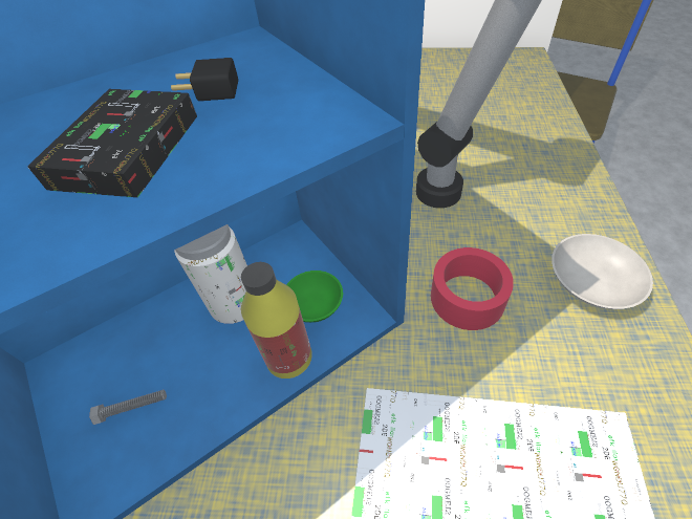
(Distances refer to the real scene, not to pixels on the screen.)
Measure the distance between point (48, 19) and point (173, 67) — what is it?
94 millimetres

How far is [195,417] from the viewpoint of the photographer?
48.7cm

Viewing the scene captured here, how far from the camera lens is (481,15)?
98.9 cm

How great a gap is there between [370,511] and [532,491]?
0.545 ft

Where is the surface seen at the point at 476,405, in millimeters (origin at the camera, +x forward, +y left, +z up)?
(480, -152, -169)

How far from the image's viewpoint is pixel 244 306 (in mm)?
419

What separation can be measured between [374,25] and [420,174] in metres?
0.42

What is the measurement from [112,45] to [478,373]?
512 mm

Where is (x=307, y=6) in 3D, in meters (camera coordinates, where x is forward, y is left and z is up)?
(0.350, 0.031, 0.212)

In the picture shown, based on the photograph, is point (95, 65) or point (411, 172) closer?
point (411, 172)

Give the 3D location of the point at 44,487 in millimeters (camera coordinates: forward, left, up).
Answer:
(442, 299, -227)

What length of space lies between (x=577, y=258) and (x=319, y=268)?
37.9 centimetres

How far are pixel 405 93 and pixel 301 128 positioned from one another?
0.08 metres

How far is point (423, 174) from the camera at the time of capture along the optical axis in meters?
0.69

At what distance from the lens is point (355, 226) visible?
49.9cm

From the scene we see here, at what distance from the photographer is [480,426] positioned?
46.5 cm

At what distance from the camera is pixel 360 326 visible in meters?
0.54

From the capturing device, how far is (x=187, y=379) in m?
0.52

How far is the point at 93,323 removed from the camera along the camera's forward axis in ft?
1.88
